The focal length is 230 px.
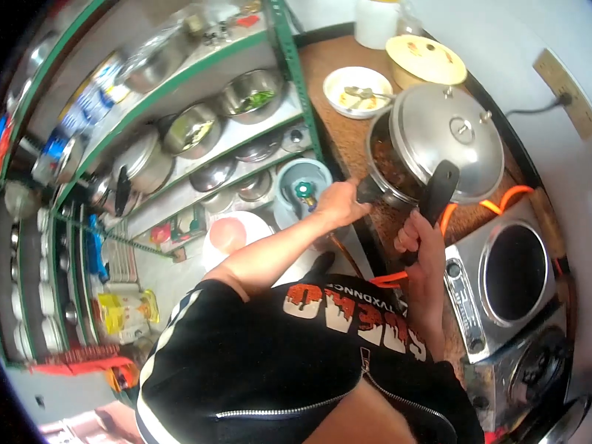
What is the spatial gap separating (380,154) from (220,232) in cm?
76.5

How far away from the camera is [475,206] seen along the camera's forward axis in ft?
1.64

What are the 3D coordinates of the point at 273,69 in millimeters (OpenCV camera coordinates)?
(-108, -618, 780)

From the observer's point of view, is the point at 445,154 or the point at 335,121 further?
the point at 335,121

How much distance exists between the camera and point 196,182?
3.547ft

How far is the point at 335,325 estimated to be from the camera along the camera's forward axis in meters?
0.24

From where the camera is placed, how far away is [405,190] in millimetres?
495

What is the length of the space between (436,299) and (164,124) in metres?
1.05

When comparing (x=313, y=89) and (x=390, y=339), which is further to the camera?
(x=313, y=89)

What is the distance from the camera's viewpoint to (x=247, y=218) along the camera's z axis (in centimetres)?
116.6

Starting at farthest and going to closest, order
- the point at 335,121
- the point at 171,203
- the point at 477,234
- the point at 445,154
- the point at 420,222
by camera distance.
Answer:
the point at 171,203
the point at 335,121
the point at 477,234
the point at 445,154
the point at 420,222

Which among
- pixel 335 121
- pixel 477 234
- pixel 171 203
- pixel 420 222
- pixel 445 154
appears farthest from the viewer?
pixel 171 203

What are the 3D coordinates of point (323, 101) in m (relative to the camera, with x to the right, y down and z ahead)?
(0.076, -0.379, 0.641)

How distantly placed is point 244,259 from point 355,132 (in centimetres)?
49.8

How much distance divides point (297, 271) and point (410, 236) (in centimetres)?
107.4

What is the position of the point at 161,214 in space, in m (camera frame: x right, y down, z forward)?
(-0.775, -0.046, 1.143)

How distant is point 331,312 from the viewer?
0.26m

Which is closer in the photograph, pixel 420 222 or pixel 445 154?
pixel 420 222

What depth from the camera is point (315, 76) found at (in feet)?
2.18

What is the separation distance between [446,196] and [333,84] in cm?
49.0

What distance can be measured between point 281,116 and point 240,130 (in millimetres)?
170

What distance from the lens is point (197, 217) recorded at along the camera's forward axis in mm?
1270

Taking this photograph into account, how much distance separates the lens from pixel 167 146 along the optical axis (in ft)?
2.67
